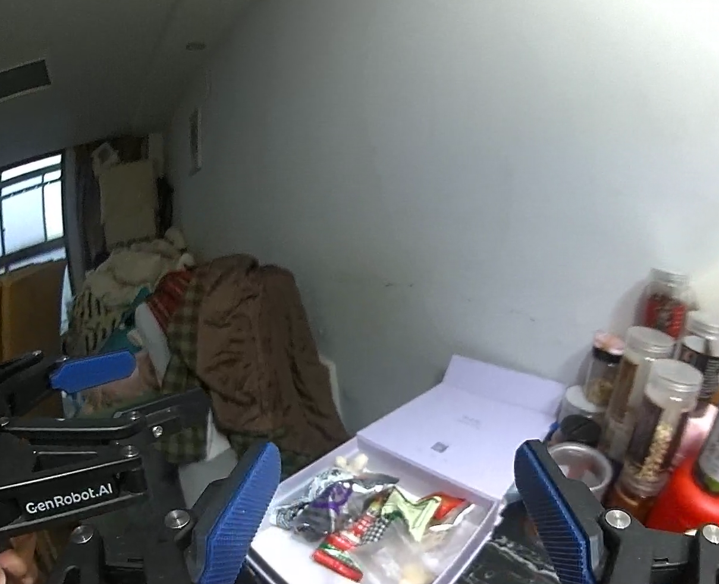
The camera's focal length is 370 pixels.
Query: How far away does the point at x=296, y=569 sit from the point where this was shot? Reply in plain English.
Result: 314 millimetres, roughly.
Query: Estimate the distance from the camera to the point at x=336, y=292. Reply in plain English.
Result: 964 millimetres.
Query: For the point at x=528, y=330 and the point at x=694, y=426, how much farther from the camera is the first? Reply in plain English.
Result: The point at x=528, y=330 sits 303 millimetres further back.
